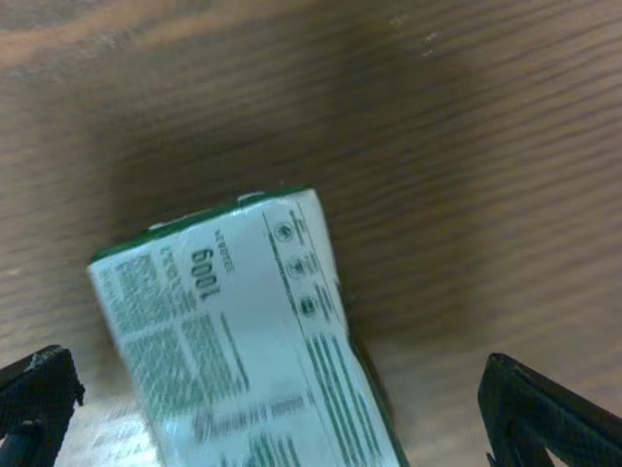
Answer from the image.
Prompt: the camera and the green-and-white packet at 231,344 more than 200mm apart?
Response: no

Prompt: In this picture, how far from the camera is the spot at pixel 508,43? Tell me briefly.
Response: Maybe 132mm.

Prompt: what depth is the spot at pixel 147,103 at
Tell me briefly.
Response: It's about 119mm away.

